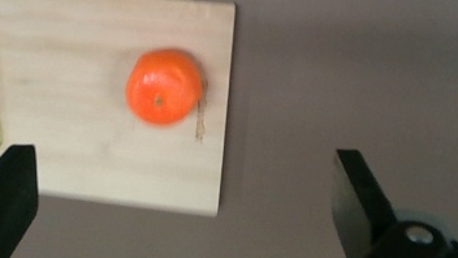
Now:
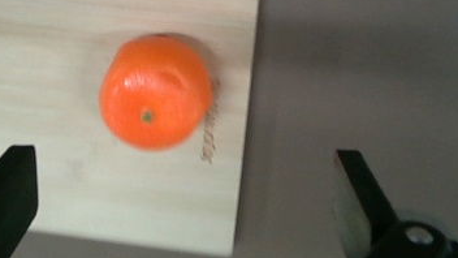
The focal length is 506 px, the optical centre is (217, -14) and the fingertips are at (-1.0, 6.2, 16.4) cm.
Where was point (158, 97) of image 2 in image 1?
[167, 87]
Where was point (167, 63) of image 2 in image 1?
[172, 66]
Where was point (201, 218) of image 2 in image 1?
[194, 184]
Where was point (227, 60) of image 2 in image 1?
[212, 67]
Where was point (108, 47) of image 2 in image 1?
[131, 58]
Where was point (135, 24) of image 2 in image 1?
[149, 41]
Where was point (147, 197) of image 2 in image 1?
[156, 168]
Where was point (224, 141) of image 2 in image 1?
[211, 125]
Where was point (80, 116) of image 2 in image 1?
[108, 108]
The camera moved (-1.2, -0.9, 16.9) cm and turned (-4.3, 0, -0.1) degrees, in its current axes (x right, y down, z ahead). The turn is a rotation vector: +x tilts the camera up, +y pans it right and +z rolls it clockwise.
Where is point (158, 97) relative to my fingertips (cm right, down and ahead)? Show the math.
Same point in image 1: (167, 87)
Lens distortion: small
Corrected for the turn = (167, 87) rotated by (4.3, 0, 0.1) degrees = (167, 48)
Disparity in y = 48 − 97 = -49 px
Pixels from centre = 48 − (-14) = 62 px
Depth = (focal length × move down − pixels from centre × move ahead) / disparity = (506 × (-0.9) − 62 × 16.9) / (-49) = (-455.4 − 1047.8) / (-49) = -1503.2 / (-49) = 30.7 cm
Right of the camera = (x − centre x) × depth / focal length = (158 − 217) × 30.7 / 506 = -3.6 cm
Down from the camera = (y − centre y) × depth / focal length = (97 − (-14)) × 30.7 / 506 = 6.7 cm
Offset = (right, down, depth) − fingertips = (-3.6, 6.7, 30.7) − (-1.0, 6.2, 16.4) = (-2.6, 0.5, 14.3) cm
Is that point where the fingertips would close? no
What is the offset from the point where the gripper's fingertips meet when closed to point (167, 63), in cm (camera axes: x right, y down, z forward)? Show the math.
Same point in image 1: (172, 66)
Lens distortion: small
Corrected for the turn = (172, 66) rotated by (4.3, 0, 0.1) degrees = (172, 27)
Disparity in y = 27 − 63 = -36 px
Pixels from centre = 27 − (-14) = 41 px
Depth = (focal length × move down − pixels from centre × move ahead) / disparity = (506 × (-0.9) − 41 × 16.9) / (-36) = (-455.4 − 692.9) / (-36) = -1148.3 / (-36) = 31.9 cm
Right of the camera = (x − centre x) × depth / focal length = (167 − 217) × 31.9 / 506 = -3.2 cm
Down from the camera = (y − centre y) × depth / focal length = (63 − (-14)) × 31.9 / 506 = 4.9 cm
Offset = (right, down, depth) − fingertips = (-3.2, 4.9, 31.9) − (-1.0, 6.2, 16.4) = (-2.2, -1.3, 15.5) cm
Is that point where the fingertips would close? no
